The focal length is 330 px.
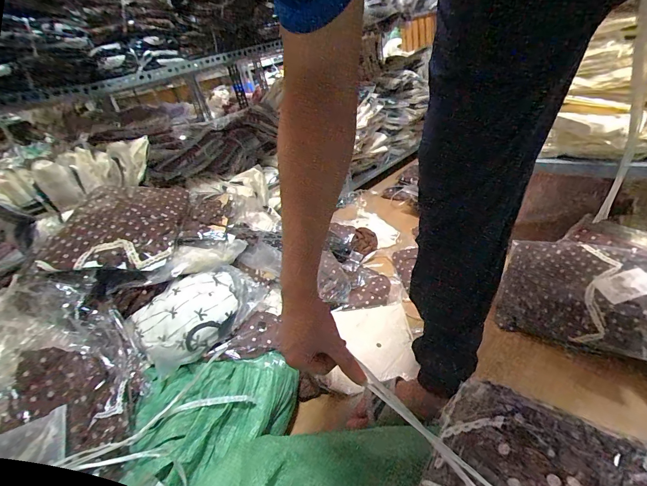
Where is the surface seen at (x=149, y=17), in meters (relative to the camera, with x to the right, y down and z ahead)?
(-0.473, -0.613, 0.902)

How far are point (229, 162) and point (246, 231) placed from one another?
2.284ft

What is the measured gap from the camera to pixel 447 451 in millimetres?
380

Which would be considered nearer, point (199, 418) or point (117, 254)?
point (199, 418)

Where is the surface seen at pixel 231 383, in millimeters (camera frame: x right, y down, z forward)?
(-164, 250, 592)

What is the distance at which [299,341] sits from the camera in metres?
0.400

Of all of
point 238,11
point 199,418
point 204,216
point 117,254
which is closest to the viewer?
point 199,418

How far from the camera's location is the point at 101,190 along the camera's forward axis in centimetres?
85.1

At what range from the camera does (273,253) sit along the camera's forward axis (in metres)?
0.798

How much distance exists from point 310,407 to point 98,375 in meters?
0.407

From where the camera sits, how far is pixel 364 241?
1191mm

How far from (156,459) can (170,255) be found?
1.193 ft

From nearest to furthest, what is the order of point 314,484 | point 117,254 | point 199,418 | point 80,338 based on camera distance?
point 314,484, point 199,418, point 80,338, point 117,254

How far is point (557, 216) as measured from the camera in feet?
3.644

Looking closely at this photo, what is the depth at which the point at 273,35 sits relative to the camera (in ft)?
3.831

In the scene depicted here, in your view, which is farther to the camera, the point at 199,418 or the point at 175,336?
the point at 175,336

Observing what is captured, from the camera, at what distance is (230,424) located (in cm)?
57.1

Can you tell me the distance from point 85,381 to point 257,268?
37.4cm

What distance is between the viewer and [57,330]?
610 mm

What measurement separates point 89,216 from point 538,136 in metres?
0.870

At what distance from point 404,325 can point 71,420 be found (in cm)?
69.2

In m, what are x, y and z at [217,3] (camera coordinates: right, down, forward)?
(-0.313, -0.707, 0.984)

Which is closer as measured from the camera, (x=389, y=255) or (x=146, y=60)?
(x=146, y=60)
